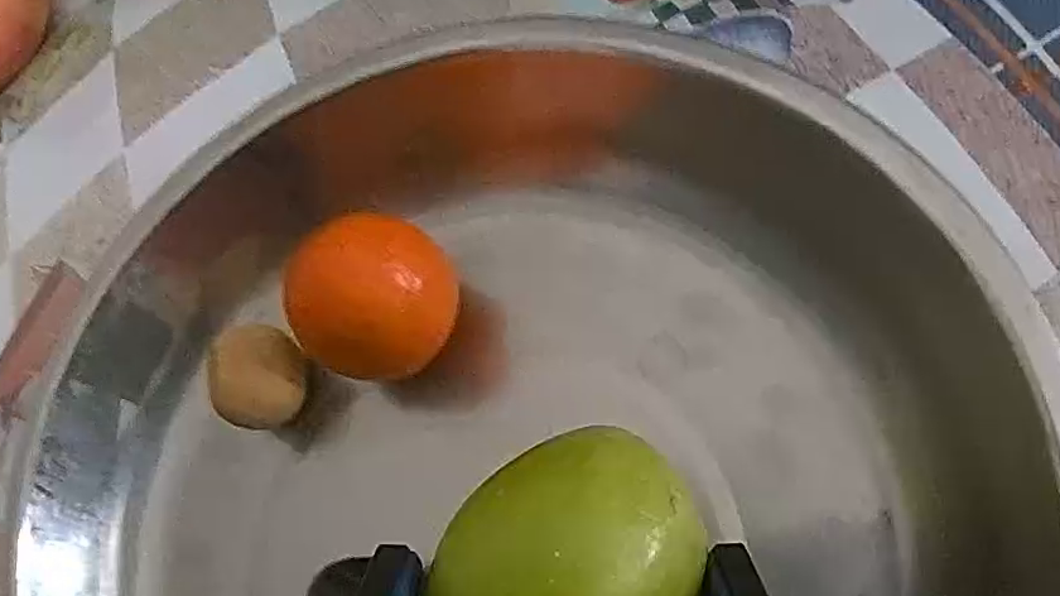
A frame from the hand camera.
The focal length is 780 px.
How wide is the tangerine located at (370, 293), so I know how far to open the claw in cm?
About 3.7 centimetres
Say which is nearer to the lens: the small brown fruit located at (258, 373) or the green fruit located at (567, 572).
The green fruit
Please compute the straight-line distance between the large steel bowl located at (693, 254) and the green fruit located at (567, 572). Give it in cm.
About 8.1 centimetres
